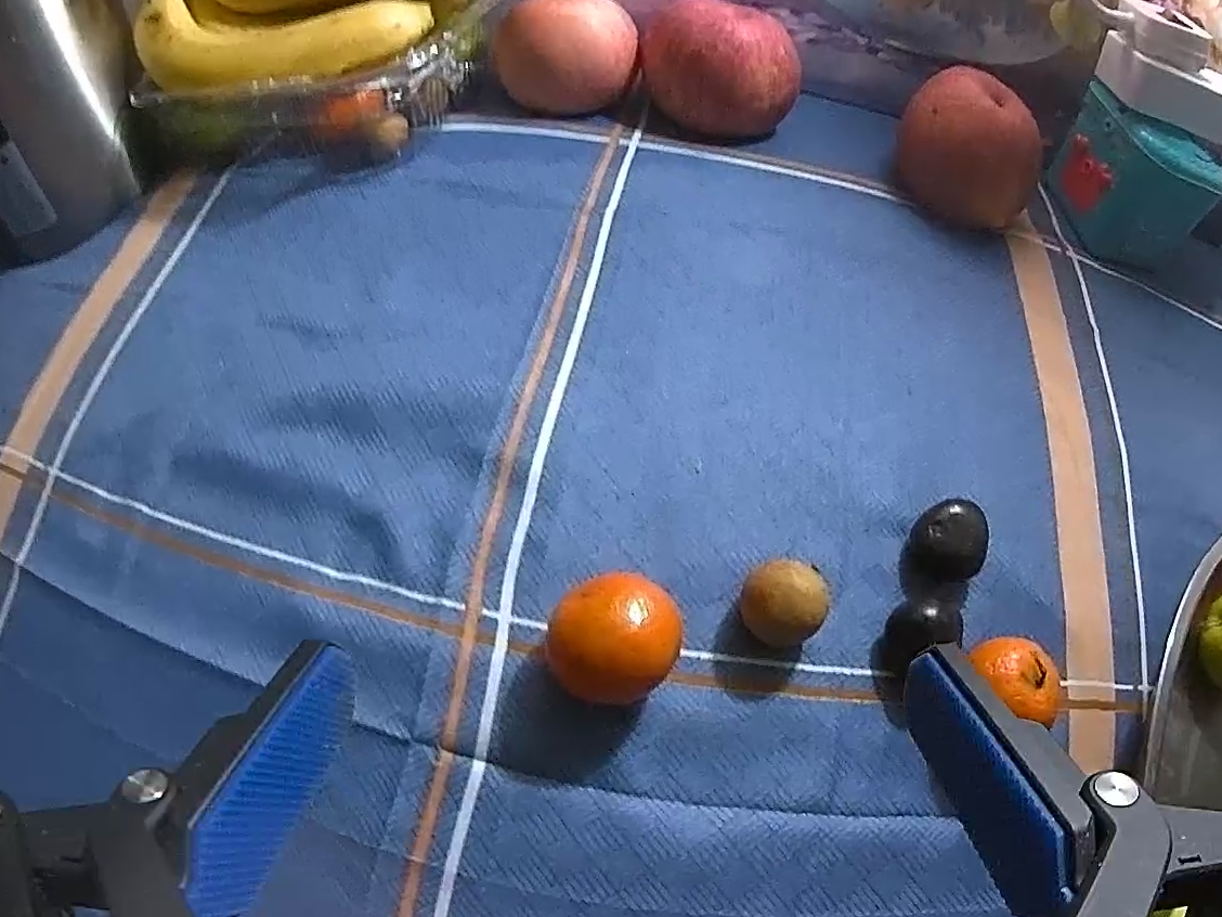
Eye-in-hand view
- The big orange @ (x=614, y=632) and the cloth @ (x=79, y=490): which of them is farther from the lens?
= cloth
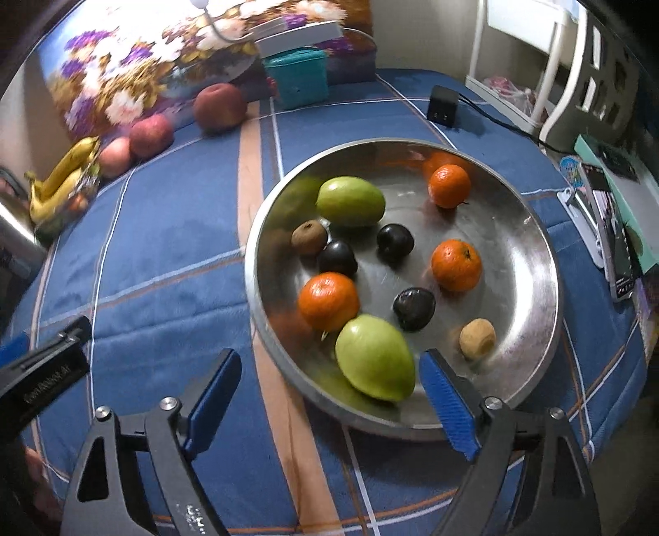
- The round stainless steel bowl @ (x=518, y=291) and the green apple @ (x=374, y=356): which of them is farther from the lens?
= round stainless steel bowl
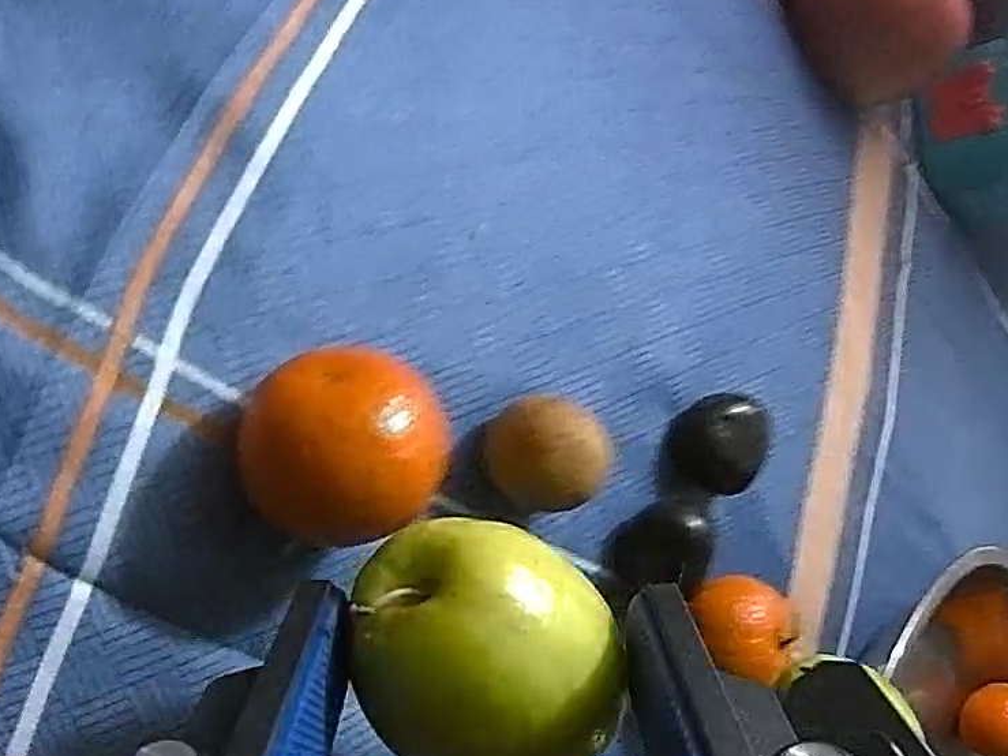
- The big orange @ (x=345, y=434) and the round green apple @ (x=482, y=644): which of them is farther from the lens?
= big orange
